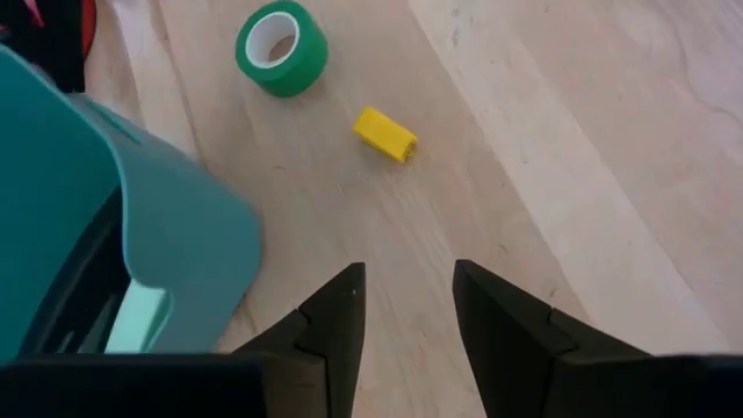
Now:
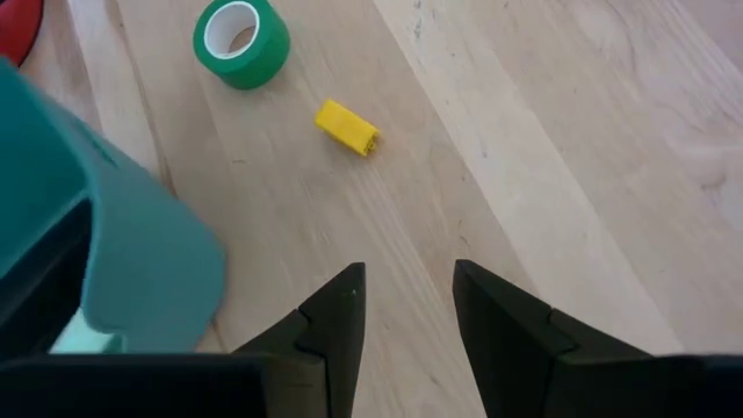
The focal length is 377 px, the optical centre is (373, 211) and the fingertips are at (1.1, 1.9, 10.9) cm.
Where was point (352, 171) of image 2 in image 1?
[389, 176]
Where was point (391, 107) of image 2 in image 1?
[429, 114]
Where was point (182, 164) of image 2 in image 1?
[223, 168]
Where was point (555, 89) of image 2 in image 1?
[599, 95]
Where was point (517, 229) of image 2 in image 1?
[558, 237]
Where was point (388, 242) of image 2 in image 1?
[423, 245]
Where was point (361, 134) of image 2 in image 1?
[399, 141]
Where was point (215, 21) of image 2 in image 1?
[256, 31]
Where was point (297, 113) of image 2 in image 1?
[335, 120]
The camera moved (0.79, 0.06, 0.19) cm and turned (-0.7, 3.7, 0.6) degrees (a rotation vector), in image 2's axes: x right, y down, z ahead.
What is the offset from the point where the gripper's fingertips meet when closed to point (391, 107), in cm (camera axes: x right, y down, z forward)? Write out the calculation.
Match in image 1: (429, 114)
Lens distortion: small
With the camera's turn undone = (429, 114) rotated by (0.7, -3.7, -0.6) degrees = (403, 109)
Disparity in x = 403 - 391 = 12 px
Pixels from centre = 403 - 373 = 30 px
Depth = (focal length * move right - pixels from centre * move ahead) / disparity = (377 * 0.79 - 30 * 0.19) / 12 = (297.83 - 5.7) / 12 = 292.13 / 12 = 24.3 cm
Right of the camera = (x - centre x) * depth / focal length = (391 - 373) * 24.3 / 377 = 1.2 cm
Down from the camera = (y - centre y) * depth / focal length = (107 - 211) * 24.3 / 377 = -6.7 cm
From the fingertips = (right, down, depth) - fingertips = (1.2, -6.7, 24.3) - (1.1, 1.9, 10.9) = (0.1, -8.6, 13.4) cm
Is that point where the fingertips would close? no
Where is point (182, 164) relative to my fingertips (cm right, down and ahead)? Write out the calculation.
Match in image 1: (223, 168)
Lens distortion: small, but the point shifts too little to triangulate reliably
Depth ≈ 27.3 cm
Right of the camera = (x - centre x) * depth / focal length = (182 - 373) * 27.3 / 377 = -13.8 cm
Down from the camera = (y - centre y) * depth / focal length = (164 - 211) * 27.3 / 377 = -3.4 cm
From the fingertips = (right, down, depth) - fingertips = (-13.8, -3.4, 27.3) - (1.1, 1.9, 10.9) = (-14.9, -5.3, 16.4) cm
Is that point where the fingertips would close? no
